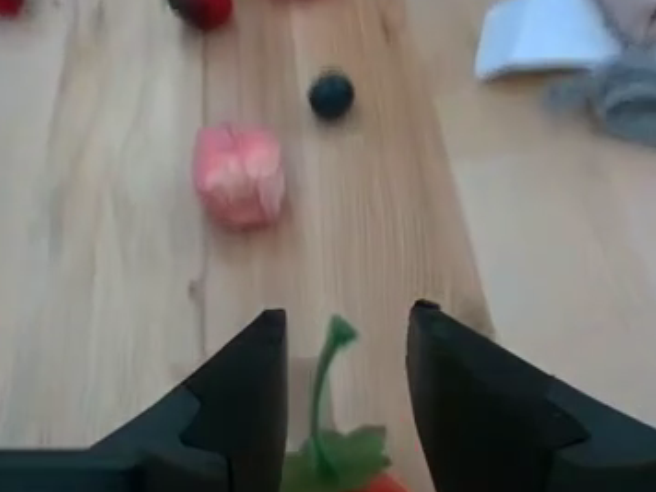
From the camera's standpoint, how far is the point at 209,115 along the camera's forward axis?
199 mm

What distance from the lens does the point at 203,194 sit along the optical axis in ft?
0.533

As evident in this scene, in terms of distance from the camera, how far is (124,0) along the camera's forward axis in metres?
0.231

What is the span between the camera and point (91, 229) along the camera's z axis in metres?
0.176

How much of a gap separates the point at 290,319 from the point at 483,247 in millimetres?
58

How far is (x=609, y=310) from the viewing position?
159 millimetres

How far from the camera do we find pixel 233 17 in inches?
8.77

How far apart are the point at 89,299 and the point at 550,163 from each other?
14.1 centimetres

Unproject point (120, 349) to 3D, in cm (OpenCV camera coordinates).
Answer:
(-5.6, 2.8, 15.7)

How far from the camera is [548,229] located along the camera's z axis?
0.564ft

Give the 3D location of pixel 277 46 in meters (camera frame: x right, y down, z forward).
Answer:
(-0.019, -0.072, 0.214)

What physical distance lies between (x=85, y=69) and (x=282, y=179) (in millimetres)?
100

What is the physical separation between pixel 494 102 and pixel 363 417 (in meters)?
0.111

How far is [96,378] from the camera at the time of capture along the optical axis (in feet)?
0.501

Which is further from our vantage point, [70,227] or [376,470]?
[70,227]

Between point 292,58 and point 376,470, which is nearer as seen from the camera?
point 376,470

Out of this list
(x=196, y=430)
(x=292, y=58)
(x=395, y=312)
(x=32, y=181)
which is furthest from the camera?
(x=292, y=58)

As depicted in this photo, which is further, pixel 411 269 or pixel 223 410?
pixel 411 269

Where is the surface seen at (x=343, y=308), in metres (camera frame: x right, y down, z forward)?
(0.004, 0.017, 0.161)

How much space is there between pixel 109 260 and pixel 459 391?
0.122 meters

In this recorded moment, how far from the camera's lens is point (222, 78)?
207 mm

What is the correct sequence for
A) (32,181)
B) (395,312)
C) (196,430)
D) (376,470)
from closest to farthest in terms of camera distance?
(196,430)
(376,470)
(395,312)
(32,181)
